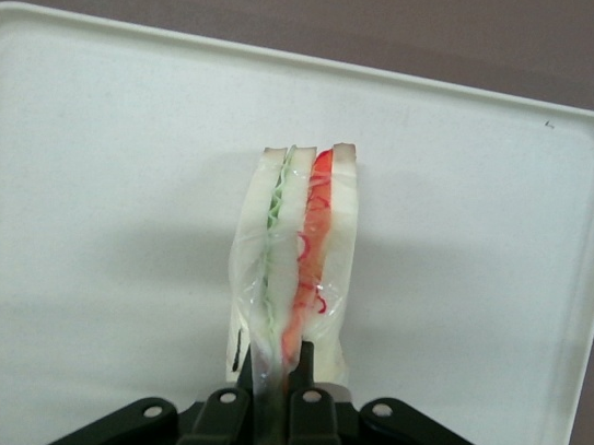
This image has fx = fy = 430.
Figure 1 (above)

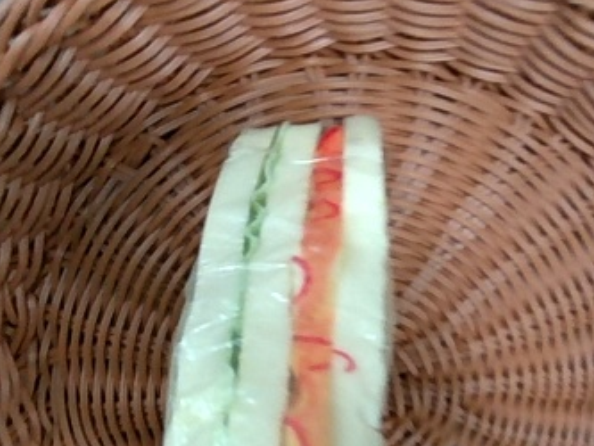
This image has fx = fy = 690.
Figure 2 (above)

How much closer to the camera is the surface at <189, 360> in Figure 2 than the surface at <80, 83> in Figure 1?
0.055 meters

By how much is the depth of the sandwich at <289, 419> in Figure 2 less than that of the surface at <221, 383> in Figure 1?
0.098 meters

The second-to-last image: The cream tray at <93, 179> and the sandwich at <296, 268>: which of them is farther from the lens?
the cream tray

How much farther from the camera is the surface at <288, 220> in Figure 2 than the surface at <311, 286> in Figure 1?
0.037 meters

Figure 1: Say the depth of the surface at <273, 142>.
0.235 meters

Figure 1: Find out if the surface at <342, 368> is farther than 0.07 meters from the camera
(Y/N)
Y

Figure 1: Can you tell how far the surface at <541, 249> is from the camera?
0.261 meters

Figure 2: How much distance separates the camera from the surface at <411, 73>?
0.228 meters

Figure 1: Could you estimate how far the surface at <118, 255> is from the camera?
0.234 meters

